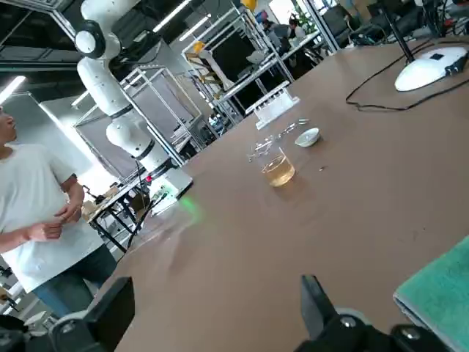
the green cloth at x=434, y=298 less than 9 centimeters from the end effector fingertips no
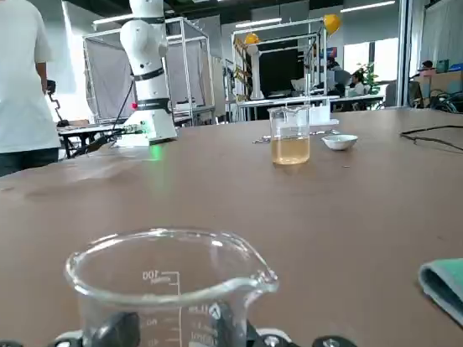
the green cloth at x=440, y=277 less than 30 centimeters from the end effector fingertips yes
